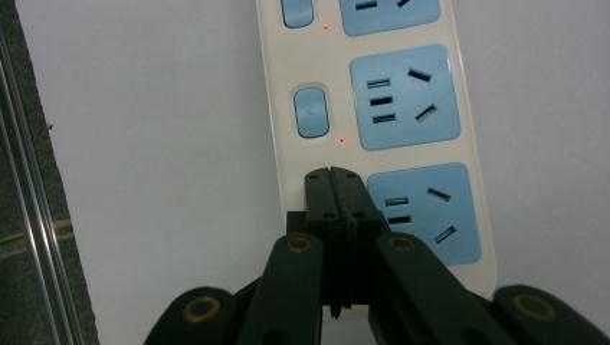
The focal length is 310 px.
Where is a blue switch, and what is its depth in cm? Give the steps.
Pixel: (311, 112)
Opposite edges: (308, 88), (314, 136)
Size in pixels = √((314 − 308)² + (136 − 88)²) = 48 px
True size ≈ 1.8 cm
Distance from the camera = focal length × true size / size in pixels = 310 × 1.8 / 48 = 11.6 cm
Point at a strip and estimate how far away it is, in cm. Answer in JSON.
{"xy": [402, 101], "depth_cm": 10.9}
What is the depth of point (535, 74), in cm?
13.2
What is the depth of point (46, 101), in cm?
16.1
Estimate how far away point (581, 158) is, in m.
0.128
